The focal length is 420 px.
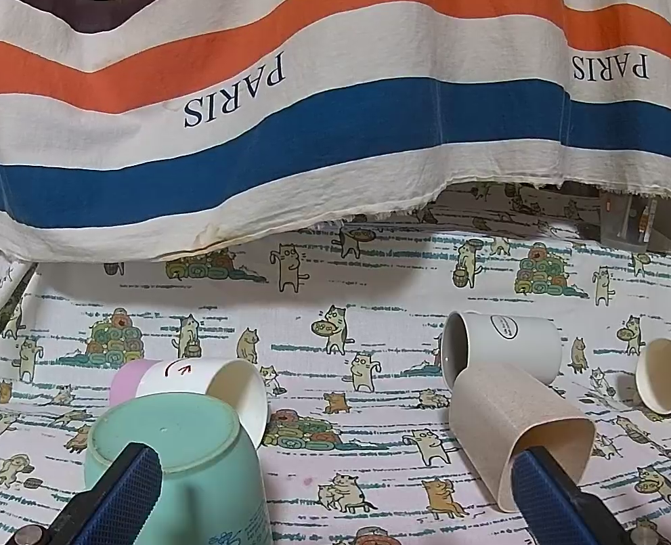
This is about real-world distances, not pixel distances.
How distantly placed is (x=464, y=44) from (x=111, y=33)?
395mm

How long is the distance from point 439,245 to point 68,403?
433 millimetres

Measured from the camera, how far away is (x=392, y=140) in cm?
32.7

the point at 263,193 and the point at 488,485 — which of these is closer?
the point at 488,485

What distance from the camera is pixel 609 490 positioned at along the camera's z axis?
22.1 cm

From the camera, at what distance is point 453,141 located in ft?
1.31

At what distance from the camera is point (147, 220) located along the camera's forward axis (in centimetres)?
36.0

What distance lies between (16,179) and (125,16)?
22.6cm

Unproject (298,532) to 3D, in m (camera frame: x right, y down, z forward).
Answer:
(-0.022, 0.149, 0.206)

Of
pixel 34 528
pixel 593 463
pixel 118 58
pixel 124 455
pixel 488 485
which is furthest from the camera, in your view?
pixel 118 58

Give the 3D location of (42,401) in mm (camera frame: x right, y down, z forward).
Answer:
(-322, 129, 357)

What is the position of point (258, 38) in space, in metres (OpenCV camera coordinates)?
(-0.076, -0.240, 0.372)

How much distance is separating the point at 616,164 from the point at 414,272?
307 millimetres

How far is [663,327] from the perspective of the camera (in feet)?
1.49

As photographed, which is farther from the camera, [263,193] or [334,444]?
[263,193]

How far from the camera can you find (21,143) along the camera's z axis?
0.32 metres

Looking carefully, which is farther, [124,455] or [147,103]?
[147,103]

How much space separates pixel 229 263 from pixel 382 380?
7.99 inches

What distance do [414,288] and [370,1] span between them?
0.30m

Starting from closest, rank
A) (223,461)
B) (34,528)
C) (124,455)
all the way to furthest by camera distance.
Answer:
(34,528) → (124,455) → (223,461)

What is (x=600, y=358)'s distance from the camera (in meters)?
0.44

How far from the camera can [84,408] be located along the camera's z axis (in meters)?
0.34

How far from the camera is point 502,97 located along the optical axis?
37.9 centimetres
